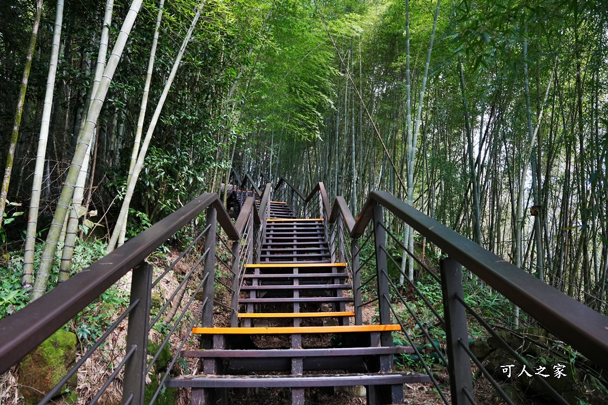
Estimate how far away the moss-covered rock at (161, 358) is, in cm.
228.7
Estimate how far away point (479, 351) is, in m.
2.88
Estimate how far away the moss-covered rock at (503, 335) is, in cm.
288.5
